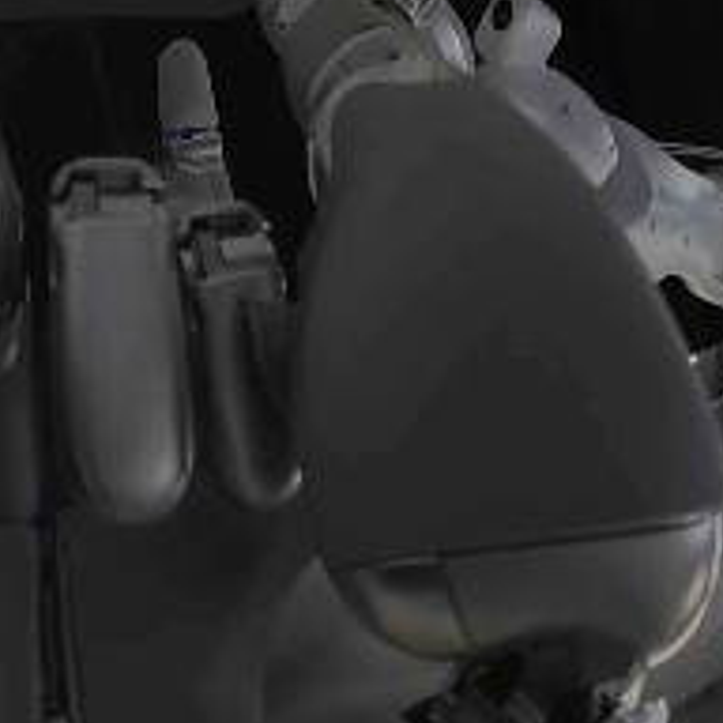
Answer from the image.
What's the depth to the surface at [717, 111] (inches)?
44.0

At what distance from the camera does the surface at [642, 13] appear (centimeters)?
108.7

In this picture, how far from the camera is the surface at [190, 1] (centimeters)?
50.9

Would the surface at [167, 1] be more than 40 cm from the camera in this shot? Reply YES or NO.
YES.

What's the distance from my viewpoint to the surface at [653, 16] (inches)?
42.6

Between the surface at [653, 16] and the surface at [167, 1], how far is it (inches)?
49.0

